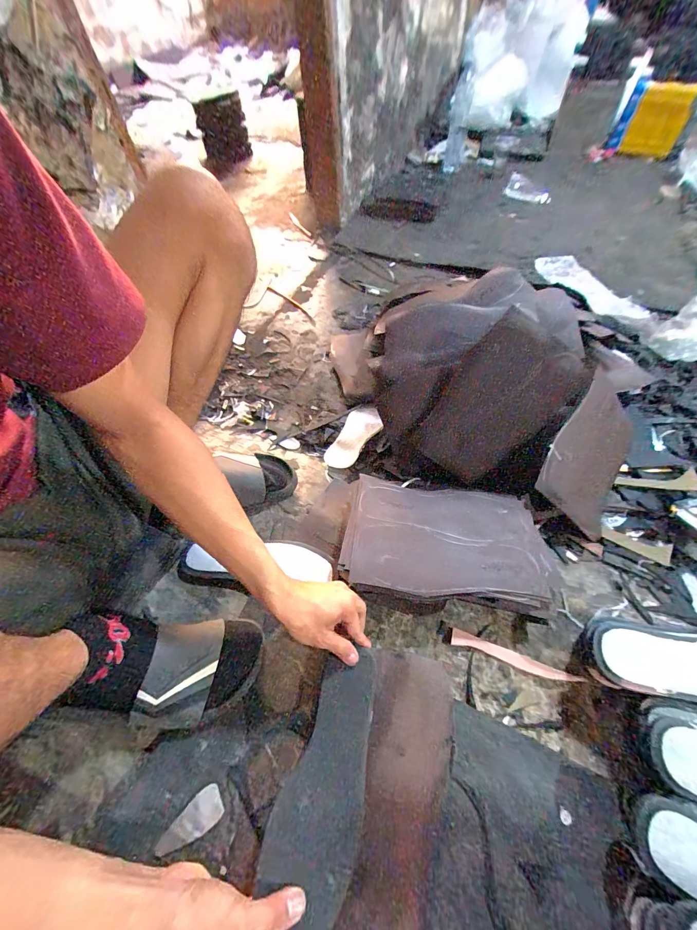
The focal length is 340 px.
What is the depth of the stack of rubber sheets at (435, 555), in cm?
52.0
